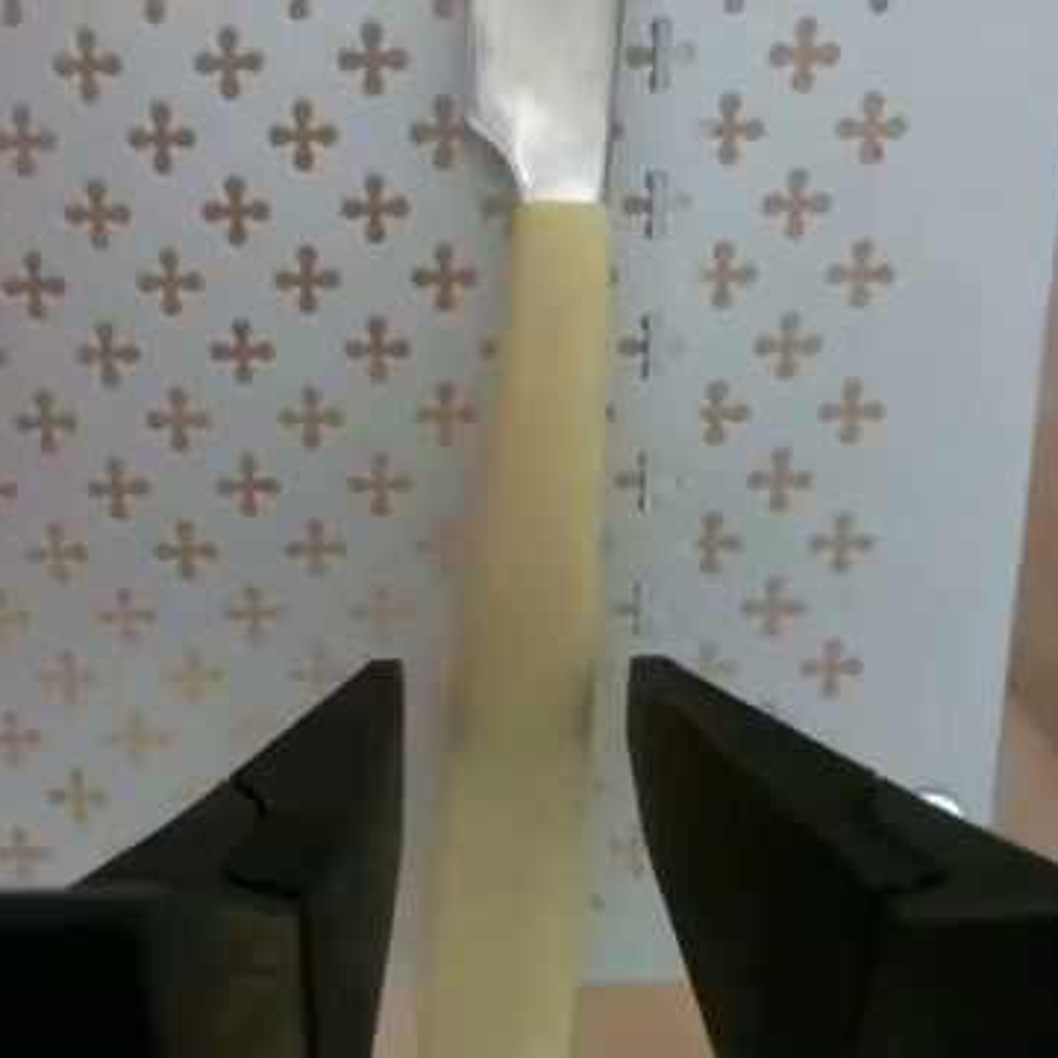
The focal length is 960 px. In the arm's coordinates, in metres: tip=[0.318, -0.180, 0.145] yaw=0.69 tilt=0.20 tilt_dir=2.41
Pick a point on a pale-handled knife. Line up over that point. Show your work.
Pale-handled knife: pixel (527, 589)
Going straight down, the gripper lands at: (514, 698)
Error right in the picture ≈ 0.000 m
Error up in the picture ≈ 0.014 m
Picture right, in the arm's axes = (cos(yaw), sin(yaw)) = (cos(0.69), sin(0.69)) = (0.771, 0.637)
Picture up, in the arm's axes = (-sin(yaw), cos(yaw)) = (-0.637, 0.771)
Move = error right · picture right + error up · picture up = 0.000 · (0.771, 0.637) + 0.014 · (-0.637, 0.771) = (-0.009, 0.011) m
New position = tip + move = (0.318, -0.180) + (-0.009, 0.011) = (0.309, -0.169) m
Distance to move = √((-0.009)² + 0.011²) = 0.014 m
Lined up before moving (within 0.02 m)? 0.014 < 0.02, so yes
